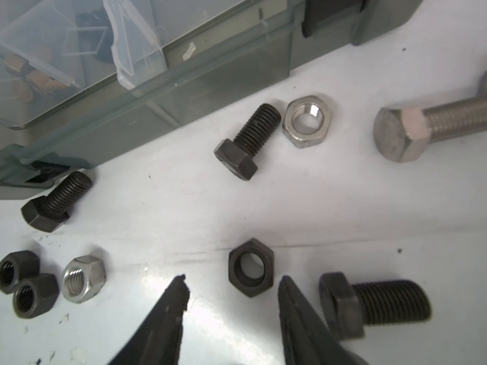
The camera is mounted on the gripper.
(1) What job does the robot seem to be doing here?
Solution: It seems to be picking up or sorting nuts and bolts scattered on a white surface.
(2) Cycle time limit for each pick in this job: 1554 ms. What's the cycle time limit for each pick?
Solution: 1554 ms
(3) Do you know how far the fingertips are from the silver hex-head screw at (423, 124)?
Solution: 10.8 cm
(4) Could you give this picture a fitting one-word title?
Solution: Hardware
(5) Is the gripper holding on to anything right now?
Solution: Nothing, it looks empty
